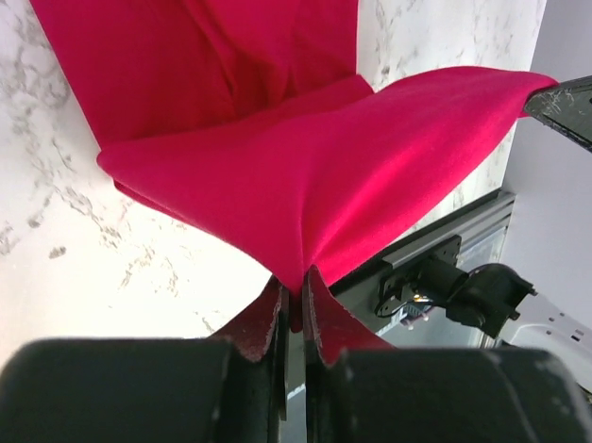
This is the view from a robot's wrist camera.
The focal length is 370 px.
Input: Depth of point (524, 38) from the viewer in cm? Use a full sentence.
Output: The estimated depth of point (524, 38) from the camera is 54.0 centimetres.
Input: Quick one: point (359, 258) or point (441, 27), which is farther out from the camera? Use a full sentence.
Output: Ranking point (441, 27) and point (359, 258) by depth, the farther comes out as point (441, 27).
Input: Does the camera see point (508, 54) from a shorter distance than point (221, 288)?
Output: No
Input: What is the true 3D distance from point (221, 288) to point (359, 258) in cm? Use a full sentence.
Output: Between point (221, 288) and point (359, 258), the distance is 21.8 centimetres.
